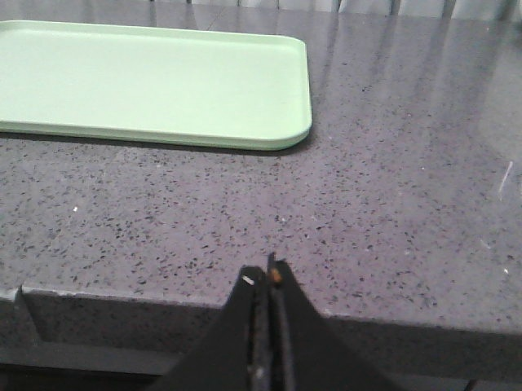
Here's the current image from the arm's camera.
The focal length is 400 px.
In the tool frame, the up-or-down offset from the tool line to the tray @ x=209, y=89 is 2.5cm up.
The horizontal offset in the image from the tool tip to the tray is 5.0cm to the left.
The approach depth from the fingertips to the tray is about 28.0cm.
